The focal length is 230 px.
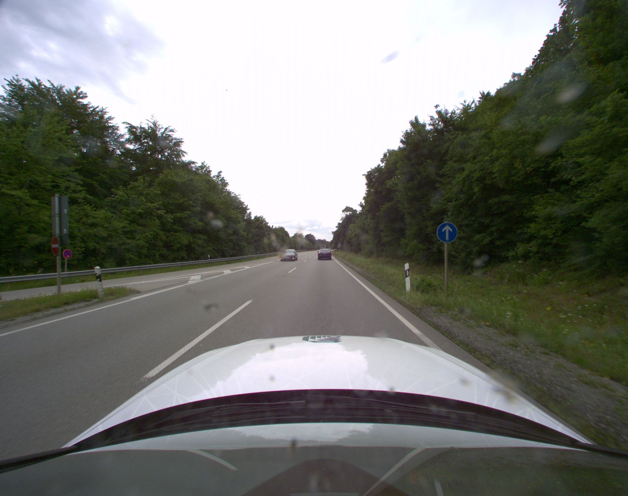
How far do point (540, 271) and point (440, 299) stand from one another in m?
4.18

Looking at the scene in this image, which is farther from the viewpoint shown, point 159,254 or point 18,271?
point 159,254

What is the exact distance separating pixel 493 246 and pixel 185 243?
1034 inches

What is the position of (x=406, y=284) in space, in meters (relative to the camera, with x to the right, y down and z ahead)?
(2.89, 1.22, 7.69)

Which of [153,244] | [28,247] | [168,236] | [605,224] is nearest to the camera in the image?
[605,224]

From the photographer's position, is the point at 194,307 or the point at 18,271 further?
the point at 18,271

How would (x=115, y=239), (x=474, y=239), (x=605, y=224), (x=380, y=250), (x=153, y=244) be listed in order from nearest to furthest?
1. (x=605, y=224)
2. (x=474, y=239)
3. (x=115, y=239)
4. (x=153, y=244)
5. (x=380, y=250)

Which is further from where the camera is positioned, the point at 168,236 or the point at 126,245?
the point at 168,236

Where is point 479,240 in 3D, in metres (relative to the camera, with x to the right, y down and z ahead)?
(6.68, -0.25, 9.72)

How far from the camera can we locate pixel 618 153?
538 cm

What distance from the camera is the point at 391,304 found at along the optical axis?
245 inches

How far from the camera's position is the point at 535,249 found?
7.77m

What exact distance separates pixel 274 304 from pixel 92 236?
2045 centimetres

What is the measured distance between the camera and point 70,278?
1617 centimetres

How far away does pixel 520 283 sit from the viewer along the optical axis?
24.4 ft

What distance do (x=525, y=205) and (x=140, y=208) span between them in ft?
93.1

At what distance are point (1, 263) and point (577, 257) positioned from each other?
2766cm

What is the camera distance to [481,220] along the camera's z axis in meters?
9.64

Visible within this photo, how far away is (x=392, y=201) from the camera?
71.6ft

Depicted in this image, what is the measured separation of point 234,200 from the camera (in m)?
41.2

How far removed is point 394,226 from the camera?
72.5 feet

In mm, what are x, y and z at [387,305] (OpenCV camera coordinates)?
(1780, 1496, 6063)

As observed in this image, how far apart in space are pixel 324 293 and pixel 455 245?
697 cm
